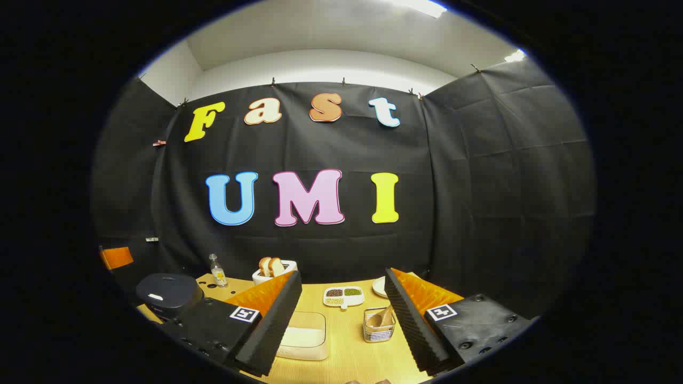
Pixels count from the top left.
Input: please estimate depth for pixel [212, 255]
(in centimetres) Tell me briefly.
Output: It's roughly 58.3 centimeters from the lens.
Input: Estimate the distance between the camera and pixel [343, 94]. (in centimetres) Tell me briefly.
Output: The depth is 100.6 centimeters.
Input: I'm wondering how far pixel [292, 211] is from pixel [325, 214]. (in centimetres) Tell me briefly.
Output: That's roughly 17.1 centimeters.
Input: At what distance from the camera does pixel [347, 108] appear in centimetres? Tell me briefly.
Output: I'd say 100.1 centimeters.
Input: How far off is pixel [384, 200] from whoever took this picture in centimetres? Tell me briefly.
Output: It's about 96.6 centimeters away.
